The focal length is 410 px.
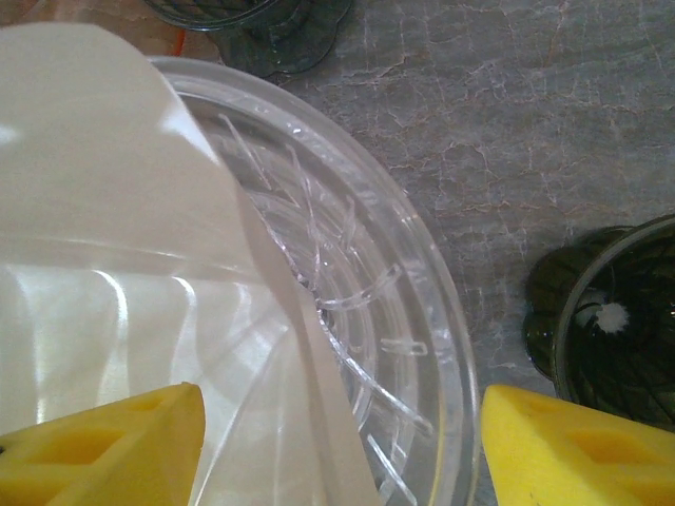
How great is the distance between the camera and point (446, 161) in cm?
23.7

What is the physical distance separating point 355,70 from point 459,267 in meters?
0.132

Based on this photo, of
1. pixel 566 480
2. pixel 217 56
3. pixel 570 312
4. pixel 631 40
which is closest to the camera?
pixel 566 480

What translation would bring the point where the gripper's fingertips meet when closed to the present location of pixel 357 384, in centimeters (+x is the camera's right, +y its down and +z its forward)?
(0.8, 4.3, 14.6)

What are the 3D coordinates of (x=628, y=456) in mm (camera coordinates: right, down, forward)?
(48, 35, 68)

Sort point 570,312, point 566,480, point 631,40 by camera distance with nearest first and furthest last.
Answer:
1. point 566,480
2. point 570,312
3. point 631,40

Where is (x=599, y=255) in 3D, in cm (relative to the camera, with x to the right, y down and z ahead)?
(9.3, 0.2, 14.7)

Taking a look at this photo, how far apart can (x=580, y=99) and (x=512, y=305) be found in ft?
0.388

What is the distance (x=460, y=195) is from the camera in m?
0.236

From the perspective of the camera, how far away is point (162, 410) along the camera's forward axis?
76 mm

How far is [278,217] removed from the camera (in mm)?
249

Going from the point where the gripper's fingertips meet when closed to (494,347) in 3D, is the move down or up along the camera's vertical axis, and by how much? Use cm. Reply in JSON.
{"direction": "down", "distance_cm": 2.1}

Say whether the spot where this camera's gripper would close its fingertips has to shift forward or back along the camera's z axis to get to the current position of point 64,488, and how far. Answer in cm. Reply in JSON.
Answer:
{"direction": "back", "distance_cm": 3.8}

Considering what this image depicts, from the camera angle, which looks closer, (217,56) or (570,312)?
(570,312)

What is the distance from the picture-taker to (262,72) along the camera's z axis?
0.255 meters

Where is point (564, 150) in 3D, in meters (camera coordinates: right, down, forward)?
(0.122, -0.054, 0.224)

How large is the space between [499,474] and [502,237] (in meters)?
0.167

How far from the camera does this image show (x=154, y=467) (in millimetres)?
71

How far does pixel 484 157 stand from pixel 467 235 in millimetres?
45

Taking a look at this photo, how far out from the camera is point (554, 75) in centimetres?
22.4

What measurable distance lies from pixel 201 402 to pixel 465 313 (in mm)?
177

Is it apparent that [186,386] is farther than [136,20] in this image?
No

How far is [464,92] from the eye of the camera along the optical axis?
0.234 meters

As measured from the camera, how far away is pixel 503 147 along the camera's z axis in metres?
0.230

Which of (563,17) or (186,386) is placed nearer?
(186,386)

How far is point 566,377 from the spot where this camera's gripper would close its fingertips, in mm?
104

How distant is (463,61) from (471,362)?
0.171m
